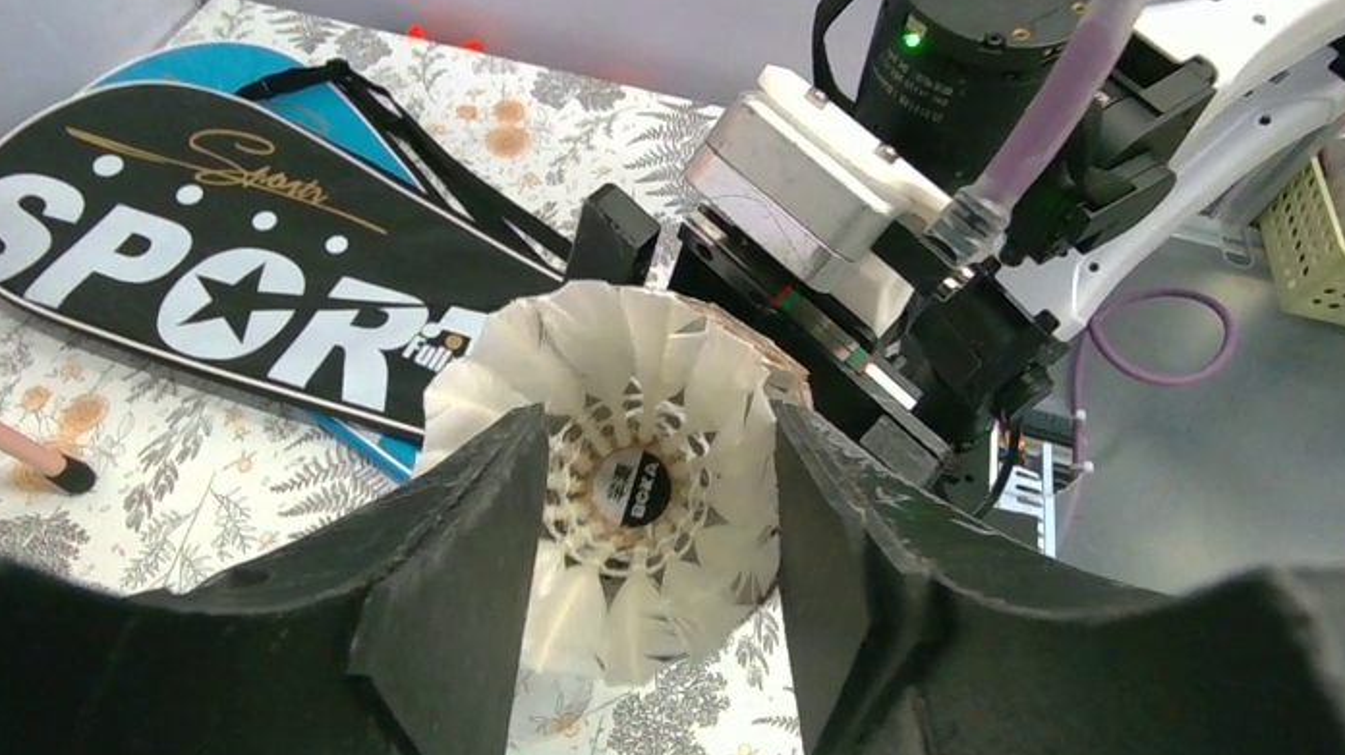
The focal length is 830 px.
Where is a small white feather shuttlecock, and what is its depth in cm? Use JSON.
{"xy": [656, 381], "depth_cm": 15.1}
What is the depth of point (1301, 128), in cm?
42.4
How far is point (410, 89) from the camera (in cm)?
78.7
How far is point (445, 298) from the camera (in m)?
0.616
